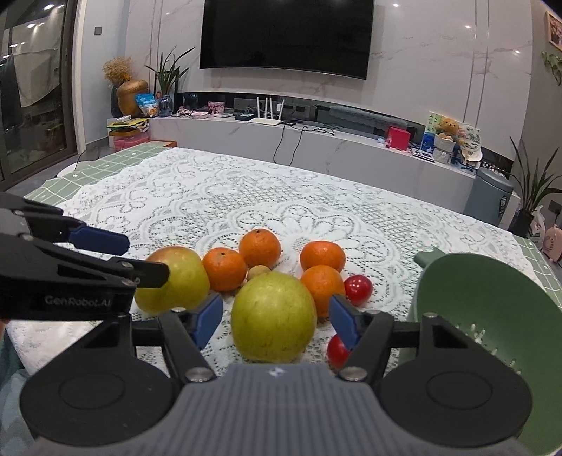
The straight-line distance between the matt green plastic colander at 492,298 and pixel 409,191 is 1.4 m.
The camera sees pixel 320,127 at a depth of 1.6 m.
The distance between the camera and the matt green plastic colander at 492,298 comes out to 0.2 m.
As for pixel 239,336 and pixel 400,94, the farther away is pixel 400,94.
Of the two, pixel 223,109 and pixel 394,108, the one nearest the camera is pixel 394,108.
